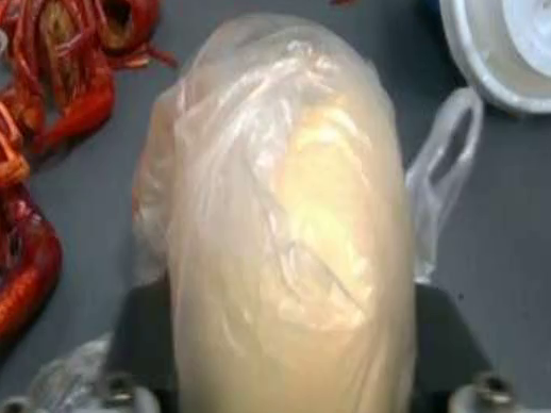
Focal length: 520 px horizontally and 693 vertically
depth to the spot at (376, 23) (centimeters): 27.6
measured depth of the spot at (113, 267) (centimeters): 15.2
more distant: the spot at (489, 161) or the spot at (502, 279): spot at (489, 161)
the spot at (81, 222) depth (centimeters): 16.6
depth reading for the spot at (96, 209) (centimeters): 17.1
